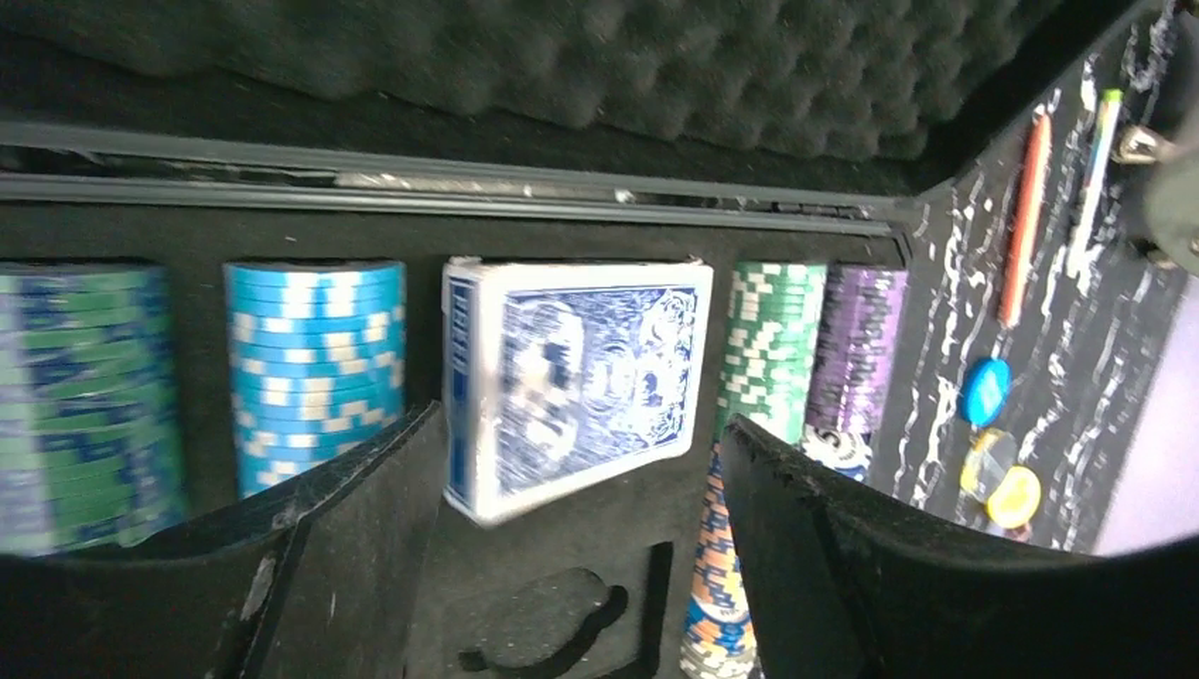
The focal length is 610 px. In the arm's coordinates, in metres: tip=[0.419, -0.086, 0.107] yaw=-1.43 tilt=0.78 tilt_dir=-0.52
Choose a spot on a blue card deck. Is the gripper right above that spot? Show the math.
Blue card deck: at (571, 335)
Spot straight below the gripper: (524, 382)
Error right in the picture ~ 0.016 m
Error up in the picture ~ 0.012 m
Picture right, in the arm's axes = (cos(yaw), sin(yaw)) = (cos(-1.43), sin(-1.43)) = (0.140, -0.990)
Picture up, in the arm's axes = (-sin(yaw), cos(yaw)) = (0.990, 0.140)
Move = error right * picture right + error up * picture up = 0.016 * (0.140, -0.990) + 0.012 * (0.990, 0.140) = (0.014, -0.014) m
New position = tip + move = (0.419, -0.086) + (0.014, -0.014) = (0.433, -0.100) m
Length of the move = sqrt(0.014**2 + (-0.014)**2) = 0.01980 m
Lined up (within 0.02 m)? 0.01980 < 0.02, so yes
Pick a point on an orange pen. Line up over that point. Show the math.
Orange pen: at (1042, 130)
Spot straight below the gripper: (524, 382)
Error right in the picture ~ 0.385 m
Error up in the picture ~ 0.081 m
Picture right, in the arm's axes = (cos(yaw), sin(yaw)) = (cos(-1.43), sin(-1.43)) = (0.140, -0.990)
Picture up, in the arm's axes = (-sin(yaw), cos(yaw)) = (0.990, 0.140)
Move = error right * picture right + error up * picture up = 0.385 * (0.140, -0.990) + 0.081 * (0.990, 0.140) = (0.134, -0.370) m
New position = tip + move = (0.419, -0.086) + (0.134, -0.370) = (0.553, -0.456) m
Length of the move = sqrt(0.134**2 + (-0.370)**2) = 0.394 m
Lined up before the move (within 0.02 m)? 0.394 >= 0.02, so no
